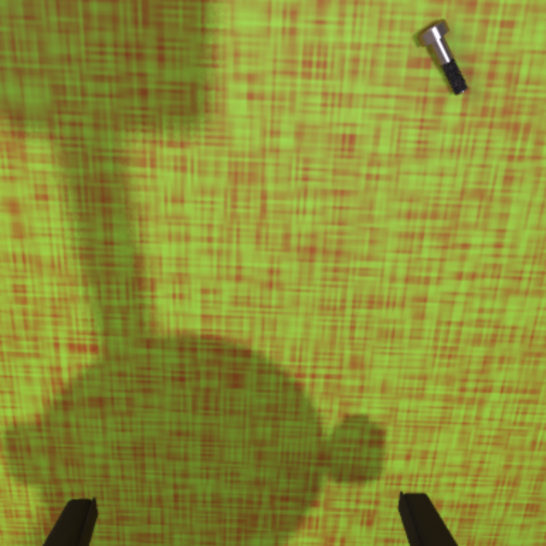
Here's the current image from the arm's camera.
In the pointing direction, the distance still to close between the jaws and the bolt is 5.0 centimetres.
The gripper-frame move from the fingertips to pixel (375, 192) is 3.7 centimetres right, 6.6 centimetres up and 5.4 centimetres forward.
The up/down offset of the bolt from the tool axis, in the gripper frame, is 10.2 centimetres up.
